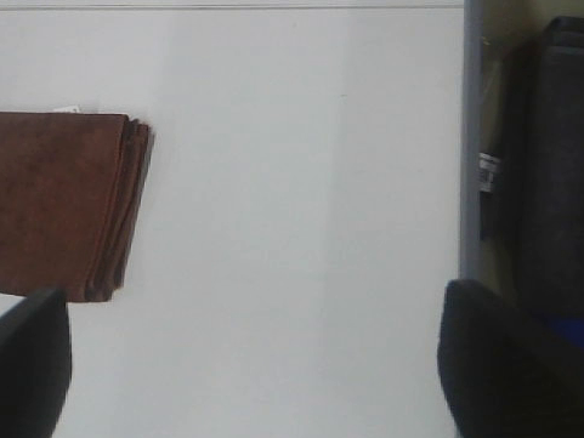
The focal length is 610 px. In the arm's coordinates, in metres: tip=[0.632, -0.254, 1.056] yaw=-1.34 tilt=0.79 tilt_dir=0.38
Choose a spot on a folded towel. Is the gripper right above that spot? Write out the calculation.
Folded towel: pixel (33, 204)
Spot straight below the gripper: (306, 408)
Gap right in the picture ≈ -0.211 m
Gap up in the picture ≈ 0.153 m
Picture right, in the arm's axes = (cos(yaw), sin(yaw)) = (cos(-1.34), sin(-1.34)) = (0.229, -0.973)
Picture up, in the arm's axes = (-sin(yaw), cos(yaw)) = (0.973, 0.229)
Move = gap right × picture right + gap up × picture up = -0.211 × (0.229, -0.973) + 0.153 × (0.973, 0.229) = (0.101, 0.240) m
Target = tip + move = (0.632, -0.254) + (0.101, 0.240) = (0.733, -0.014) m
Length of the move = √(0.101² + 0.240²) = 0.260 m
Lined up (within 0.02 m)? 0.260 ≥ 0.02, so no
